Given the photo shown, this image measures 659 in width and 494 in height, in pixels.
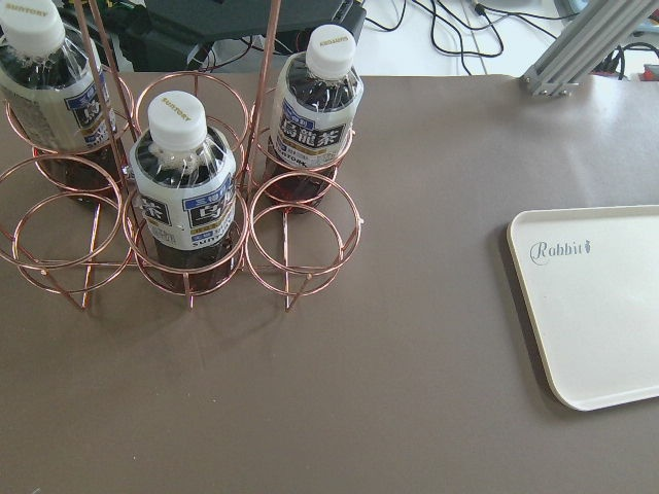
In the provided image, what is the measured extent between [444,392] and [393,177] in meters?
0.235

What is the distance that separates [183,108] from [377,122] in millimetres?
336

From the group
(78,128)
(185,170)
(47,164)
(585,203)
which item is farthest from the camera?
(585,203)

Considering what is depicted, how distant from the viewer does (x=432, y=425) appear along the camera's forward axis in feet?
1.476

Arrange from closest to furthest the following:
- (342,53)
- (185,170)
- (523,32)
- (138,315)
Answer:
(185,170), (342,53), (138,315), (523,32)

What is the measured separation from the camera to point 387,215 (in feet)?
1.698

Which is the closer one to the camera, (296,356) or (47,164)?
(47,164)

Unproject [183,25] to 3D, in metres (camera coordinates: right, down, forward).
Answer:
(-0.154, -0.238, 0.506)

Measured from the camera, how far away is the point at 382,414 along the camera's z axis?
1.451 feet

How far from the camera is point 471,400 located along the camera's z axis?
46.7 cm

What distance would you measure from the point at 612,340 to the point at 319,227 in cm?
34.7

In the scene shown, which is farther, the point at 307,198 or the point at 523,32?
the point at 523,32

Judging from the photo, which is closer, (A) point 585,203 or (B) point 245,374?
(B) point 245,374

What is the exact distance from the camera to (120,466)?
1.245 ft

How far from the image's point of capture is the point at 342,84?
325 mm

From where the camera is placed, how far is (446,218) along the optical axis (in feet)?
1.752

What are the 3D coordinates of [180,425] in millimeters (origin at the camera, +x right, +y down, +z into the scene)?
(-125, 147, 400)

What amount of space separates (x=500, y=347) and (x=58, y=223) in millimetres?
445

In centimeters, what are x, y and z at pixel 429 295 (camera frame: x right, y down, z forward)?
(10.3, 4.8, 49.6)

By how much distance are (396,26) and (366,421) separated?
61.5 cm

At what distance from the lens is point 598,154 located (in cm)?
62.3

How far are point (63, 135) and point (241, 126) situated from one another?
8.51 inches

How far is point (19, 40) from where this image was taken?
26.4 centimetres
